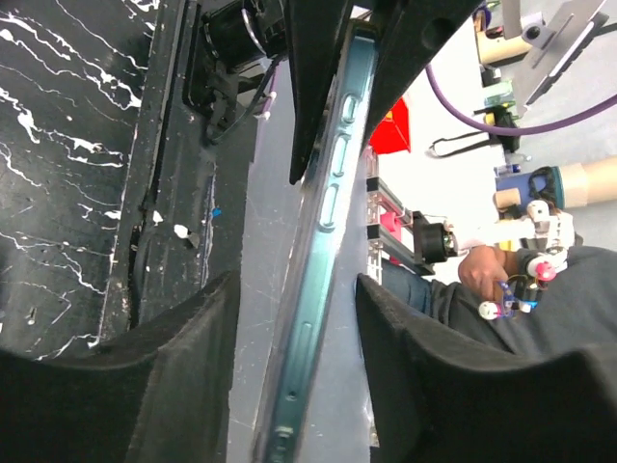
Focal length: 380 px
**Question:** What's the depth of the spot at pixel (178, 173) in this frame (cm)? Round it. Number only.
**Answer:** 37

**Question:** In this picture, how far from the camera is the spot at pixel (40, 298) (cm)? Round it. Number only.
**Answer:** 25

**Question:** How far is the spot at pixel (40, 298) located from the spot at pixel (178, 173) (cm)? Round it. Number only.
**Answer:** 17

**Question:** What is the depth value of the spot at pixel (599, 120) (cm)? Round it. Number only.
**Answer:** 222

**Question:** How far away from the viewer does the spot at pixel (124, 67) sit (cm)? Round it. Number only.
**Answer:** 32

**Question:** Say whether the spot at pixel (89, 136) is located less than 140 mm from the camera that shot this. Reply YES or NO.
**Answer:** NO

